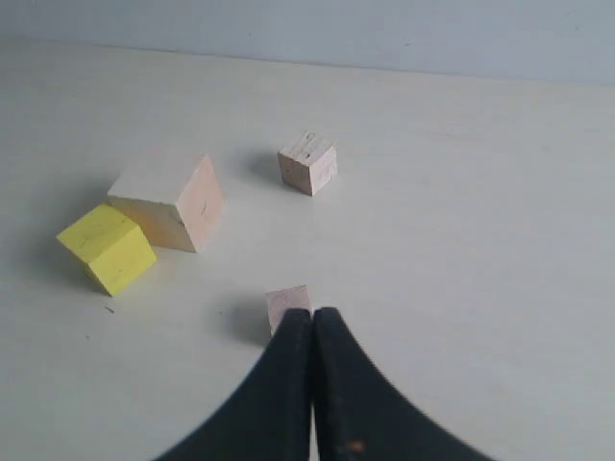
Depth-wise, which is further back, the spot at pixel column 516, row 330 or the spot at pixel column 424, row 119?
spot at pixel column 424, row 119
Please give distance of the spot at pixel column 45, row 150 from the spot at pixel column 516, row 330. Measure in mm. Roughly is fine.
639
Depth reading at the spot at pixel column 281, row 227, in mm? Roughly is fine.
535
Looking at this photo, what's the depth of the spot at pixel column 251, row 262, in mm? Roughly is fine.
505
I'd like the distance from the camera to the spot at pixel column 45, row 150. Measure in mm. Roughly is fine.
676
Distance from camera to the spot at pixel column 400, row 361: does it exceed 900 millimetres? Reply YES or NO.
NO
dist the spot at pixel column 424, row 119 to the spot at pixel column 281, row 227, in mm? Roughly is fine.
256
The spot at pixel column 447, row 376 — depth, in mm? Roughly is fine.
402
